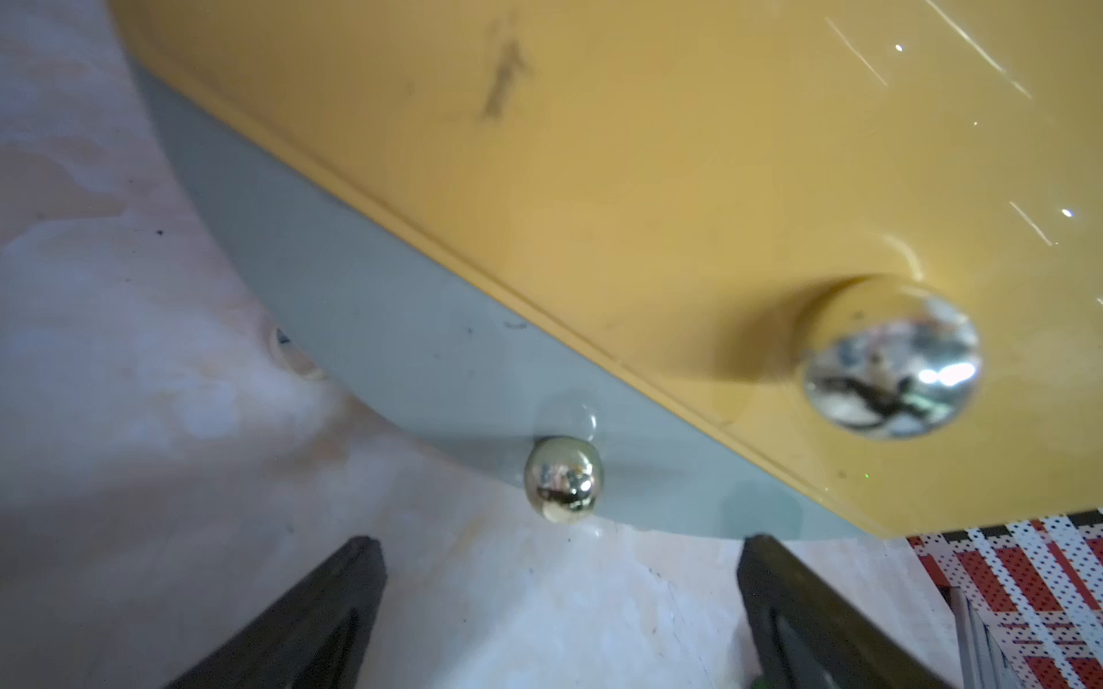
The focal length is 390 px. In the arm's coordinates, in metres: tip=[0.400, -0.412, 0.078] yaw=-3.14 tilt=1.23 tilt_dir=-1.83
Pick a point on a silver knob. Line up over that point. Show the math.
Silver knob: pixel (890, 345)
Going straight down, the gripper lands at: (453, 592)
Error right in the picture ≈ -0.002 m
Error up in the picture ≈ 0.011 m
Picture right, in the arm's axes = (cos(yaw), sin(yaw)) = (cos(-3.14), sin(-3.14)) = (-1.000, -0.002)
Picture up, in the arm's axes = (-sin(yaw), cos(yaw)) = (0.002, -1.000)
Move = error right * picture right + error up * picture up = -0.002 * (-1.000, -0.002) + 0.011 * (0.002, -1.000) = (0.002, -0.011) m
Target = tip + move = (0.400, -0.412) + (0.002, -0.011) = (0.402, -0.423) m
Length of the move = sqrt(0.002^2 + (-0.011)^2) = 0.011 m
Lined up before the move (within 0.02 m)? 0.011 < 0.02, so yes
